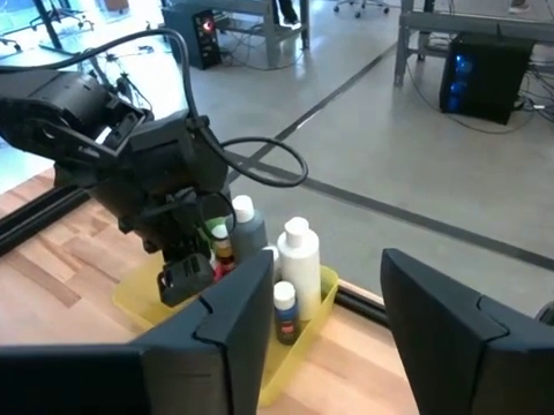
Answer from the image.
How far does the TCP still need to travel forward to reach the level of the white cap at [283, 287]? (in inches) 11.2 in
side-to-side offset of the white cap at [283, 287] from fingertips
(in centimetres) 3.2 cm left
